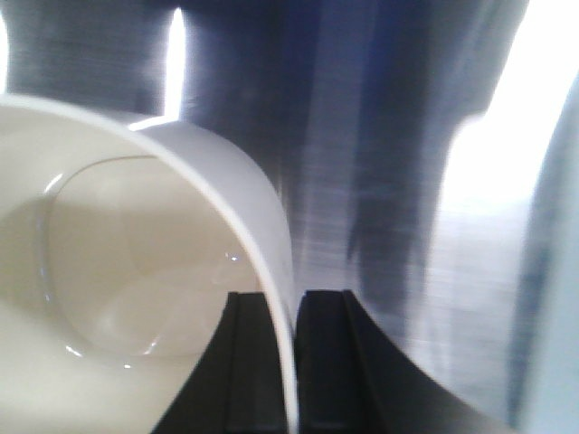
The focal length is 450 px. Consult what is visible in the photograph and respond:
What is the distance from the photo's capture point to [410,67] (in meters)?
0.285

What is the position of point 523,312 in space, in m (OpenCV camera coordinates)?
(0.147, 0.069, 0.284)

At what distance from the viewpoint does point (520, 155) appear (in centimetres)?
28.5

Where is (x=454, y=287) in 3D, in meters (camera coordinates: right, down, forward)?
(0.104, 0.054, 0.284)

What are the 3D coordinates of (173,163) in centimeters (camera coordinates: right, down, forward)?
(-2.1, -0.7, 8.0)

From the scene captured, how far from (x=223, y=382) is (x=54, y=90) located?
10.39 inches

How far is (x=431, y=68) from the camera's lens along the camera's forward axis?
11.22 inches

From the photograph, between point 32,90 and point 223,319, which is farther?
point 32,90

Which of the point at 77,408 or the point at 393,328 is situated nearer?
the point at 77,408

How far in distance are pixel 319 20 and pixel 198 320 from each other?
0.198 m

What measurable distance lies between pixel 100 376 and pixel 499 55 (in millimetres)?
284

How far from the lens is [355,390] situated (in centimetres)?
7.7

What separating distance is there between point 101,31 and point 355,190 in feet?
0.617

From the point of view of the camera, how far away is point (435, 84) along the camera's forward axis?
285mm

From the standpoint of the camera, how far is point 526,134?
0.285 metres

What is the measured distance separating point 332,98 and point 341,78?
0.045 feet

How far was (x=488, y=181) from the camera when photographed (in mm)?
284

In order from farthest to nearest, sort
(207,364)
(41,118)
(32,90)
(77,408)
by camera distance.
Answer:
(32,90), (77,408), (41,118), (207,364)

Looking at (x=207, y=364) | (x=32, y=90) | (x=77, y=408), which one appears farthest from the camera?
(x=32, y=90)

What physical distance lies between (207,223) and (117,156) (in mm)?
46

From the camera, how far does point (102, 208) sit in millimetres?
178

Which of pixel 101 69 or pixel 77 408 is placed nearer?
pixel 77 408

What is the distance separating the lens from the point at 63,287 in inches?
7.21
